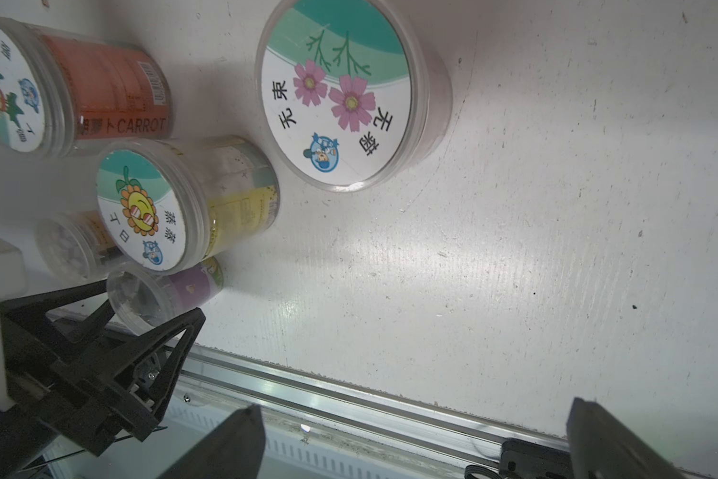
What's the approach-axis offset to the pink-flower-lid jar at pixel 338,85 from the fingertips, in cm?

9.1 centimeters.

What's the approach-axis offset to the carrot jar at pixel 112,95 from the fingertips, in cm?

18.5 centimeters.

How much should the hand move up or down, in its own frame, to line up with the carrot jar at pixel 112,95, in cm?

Up: 7.0 centimeters.

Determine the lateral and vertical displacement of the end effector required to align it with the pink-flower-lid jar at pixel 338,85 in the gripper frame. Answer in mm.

Left: 27 millimeters / up: 81 millimeters.

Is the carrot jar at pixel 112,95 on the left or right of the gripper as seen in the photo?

Left.

